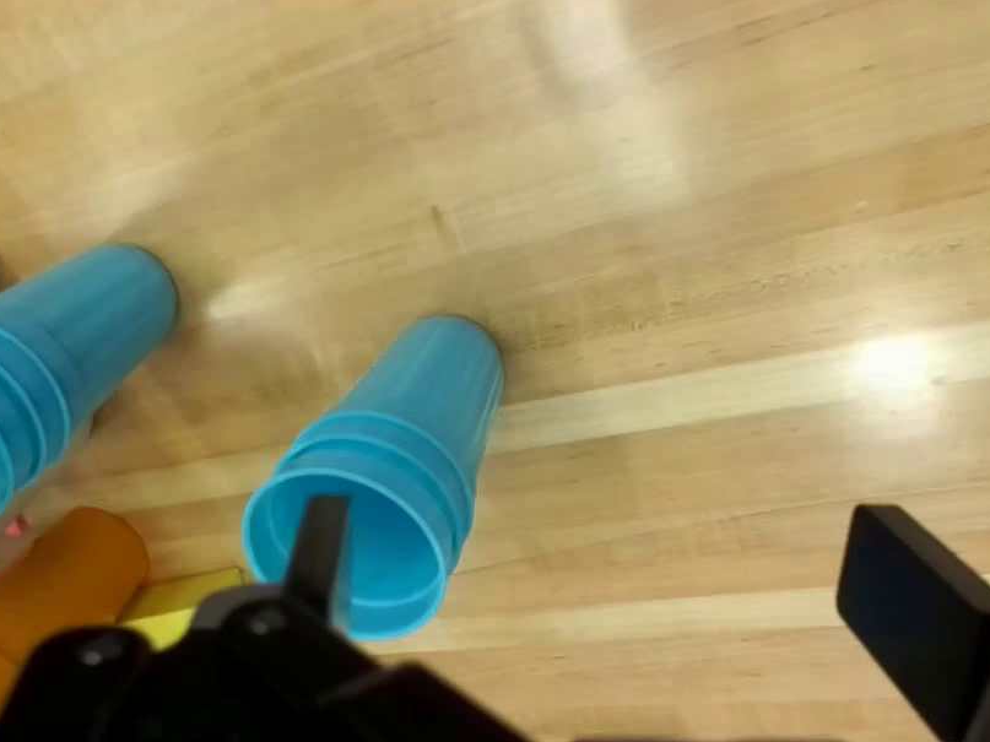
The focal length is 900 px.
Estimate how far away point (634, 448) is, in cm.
43.8
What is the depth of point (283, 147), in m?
0.405
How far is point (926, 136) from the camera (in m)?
0.333
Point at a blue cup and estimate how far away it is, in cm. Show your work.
Location: (390, 453)
Endpoints: (318, 420), (472, 517)
Size in pixels = sqrt((472 - 318)^2 + (517 - 420)^2) = 182 px
Real size: about 6.6 cm
Depth = focal length * real size / size in pixels = 900 * 6.6 / 182 = 32.6 cm
